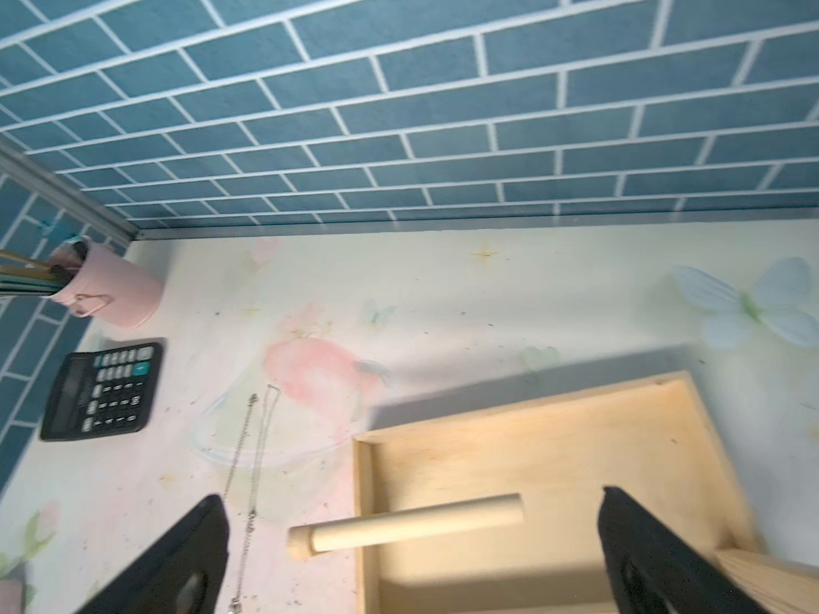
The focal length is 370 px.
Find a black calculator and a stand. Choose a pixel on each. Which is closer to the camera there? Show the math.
Black calculator: pixel (104, 388), depth ~ 53.1 cm
Stand: pixel (362, 502), depth ~ 36.1 cm
Depths: 36.1 < 53.1
Closer to the camera: stand
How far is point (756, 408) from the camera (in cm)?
31.7
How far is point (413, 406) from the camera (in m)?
0.410
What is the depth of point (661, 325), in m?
0.366
